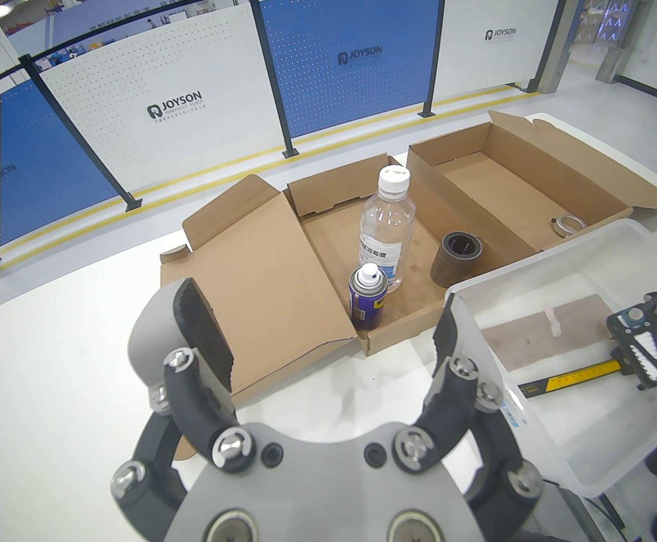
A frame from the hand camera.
Between the blue spray can at (367,299) and the black cylindrical bearing at (454,255), the lens is nearest to the blue spray can.
The surface at (200,104) has a depth from the camera of 1792 millimetres.
The depth of the surface at (329,69) is 1903 millimetres.
Along the camera's viewing axis, the surface at (305,156) is 2184 millimetres out.
